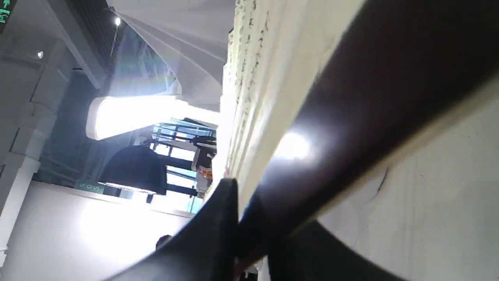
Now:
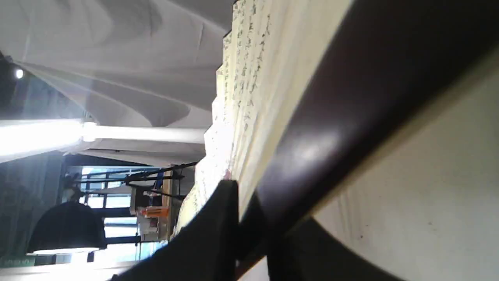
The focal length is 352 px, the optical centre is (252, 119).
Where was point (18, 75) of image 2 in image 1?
[117, 23]
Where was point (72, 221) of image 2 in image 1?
[140, 163]
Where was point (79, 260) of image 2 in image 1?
[139, 199]
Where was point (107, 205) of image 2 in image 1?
[172, 154]
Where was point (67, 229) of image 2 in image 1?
[134, 170]
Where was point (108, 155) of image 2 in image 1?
hidden
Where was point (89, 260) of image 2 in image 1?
[147, 201]
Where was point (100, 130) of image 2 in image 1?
[187, 111]
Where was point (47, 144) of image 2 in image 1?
[140, 123]
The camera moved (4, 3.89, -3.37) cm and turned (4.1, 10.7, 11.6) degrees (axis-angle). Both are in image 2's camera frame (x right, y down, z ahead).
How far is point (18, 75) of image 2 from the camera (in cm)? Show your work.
Match in image 1: (117, 23)
Lens distortion: small
Corrected for the turn = (117, 23) rotated by (-4.1, -10.7, -11.6) degrees = (22, 80)
Parallax in y = 80 − 75 = 5 px, too small to triangulate
Depth by eye ≈ 445.7 cm
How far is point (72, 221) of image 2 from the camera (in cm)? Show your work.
Match in image 1: (140, 163)
Lens distortion: small
Corrected for the turn = (140, 163) rotated by (-4.1, -10.7, -11.6) degrees = (76, 224)
Parallax in x = 76 − 72 = 4 px, too small to triangulate
Depth by eye ≈ 357.7 cm
